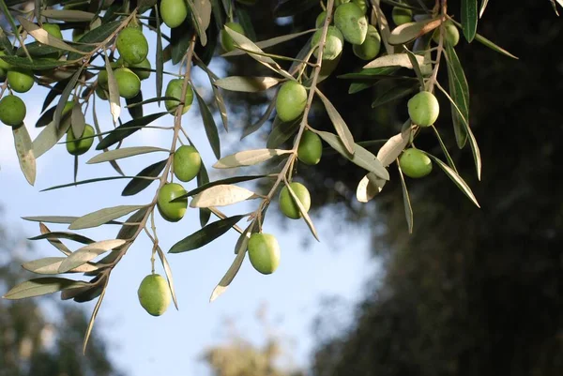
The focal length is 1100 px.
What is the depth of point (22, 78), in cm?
64.1
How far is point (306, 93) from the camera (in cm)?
59.7
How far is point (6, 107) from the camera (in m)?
0.639
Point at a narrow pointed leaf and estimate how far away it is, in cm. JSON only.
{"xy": [94, 181], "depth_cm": 60.8}
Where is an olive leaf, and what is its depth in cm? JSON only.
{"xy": [124, 154], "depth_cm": 63.3}
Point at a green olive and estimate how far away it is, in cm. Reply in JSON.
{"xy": [291, 100], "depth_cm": 58.7}
